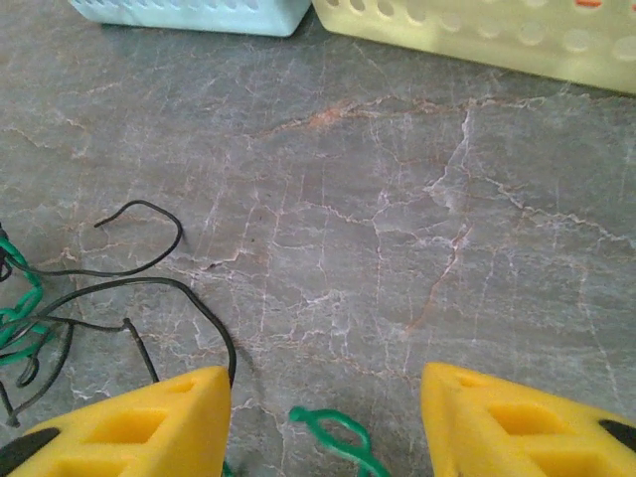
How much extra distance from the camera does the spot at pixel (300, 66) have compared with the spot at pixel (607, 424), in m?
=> It's 0.135 m farther away.
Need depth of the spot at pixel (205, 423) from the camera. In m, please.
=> Its depth is about 0.076 m.
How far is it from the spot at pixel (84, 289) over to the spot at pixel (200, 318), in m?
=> Around 0.067 m, point to point.
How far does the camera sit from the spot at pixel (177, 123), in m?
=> Roughly 0.212 m from the viewpoint.
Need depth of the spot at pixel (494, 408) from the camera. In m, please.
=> Somewhere near 0.070 m.
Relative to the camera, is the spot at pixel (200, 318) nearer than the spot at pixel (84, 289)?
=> yes
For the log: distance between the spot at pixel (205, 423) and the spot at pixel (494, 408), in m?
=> approx 0.055 m
